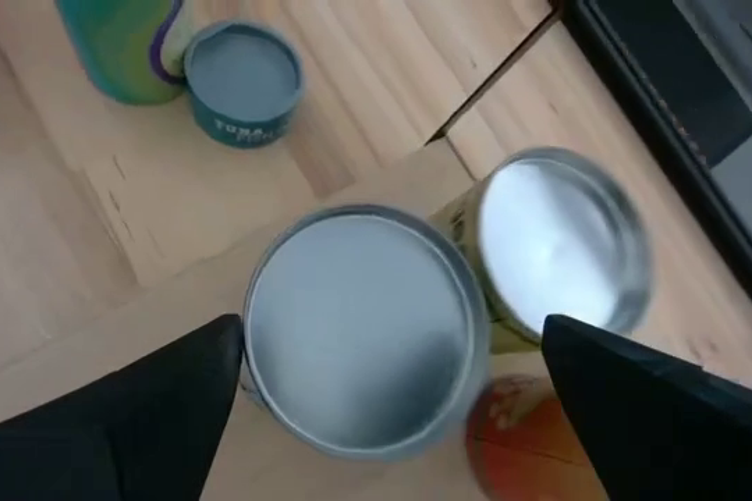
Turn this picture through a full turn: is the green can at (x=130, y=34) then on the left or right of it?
Left.
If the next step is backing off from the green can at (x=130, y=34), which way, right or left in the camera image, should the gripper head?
Right.
